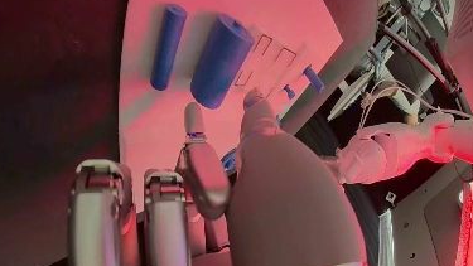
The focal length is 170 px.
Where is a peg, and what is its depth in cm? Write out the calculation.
Position in the image: (169, 46)
Edges: (159, 90), (177, 6)
Apparent span = sqrt((177 - 159)^2 + (90 - 6)^2) = 86 px
Real span ≈ 5.0 cm
Distance = focal length * real span / apparent span = 170 * 5.0 / 86 = 9.9 cm
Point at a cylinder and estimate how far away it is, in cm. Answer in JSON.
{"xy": [221, 61], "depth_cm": 11.9}
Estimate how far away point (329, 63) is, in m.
0.354
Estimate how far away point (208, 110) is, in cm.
20.6
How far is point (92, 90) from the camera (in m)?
0.097
